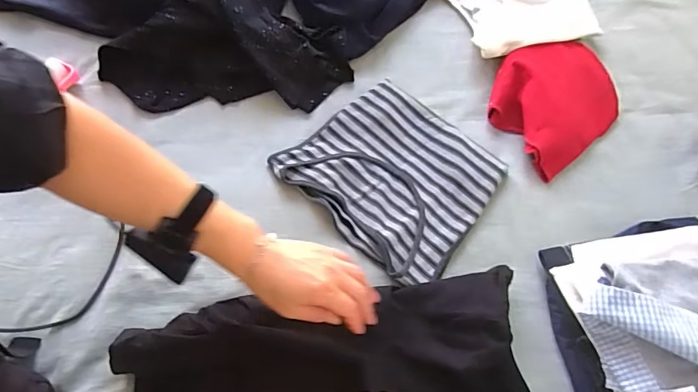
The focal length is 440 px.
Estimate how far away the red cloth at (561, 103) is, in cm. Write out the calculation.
Endpoints: (497, 129), (587, 45)
Real size ≈ 17.4 cm
Apparent size = √((587 − 497)² + (129 − 45)²) = 123 px
Distance = focal length × real size ÷ apparent size = 440 × 17.4 ÷ 123 = 62.2 cm
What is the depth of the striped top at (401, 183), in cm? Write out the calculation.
Endpoints: (284, 149), (437, 279)
Real size ≈ 26.6 cm
Apparent size = √((437 − 284)² + (279 − 149)²) = 201 px
Distance = focal length × real size ÷ apparent size = 440 × 26.6 ÷ 201 = 58.2 cm
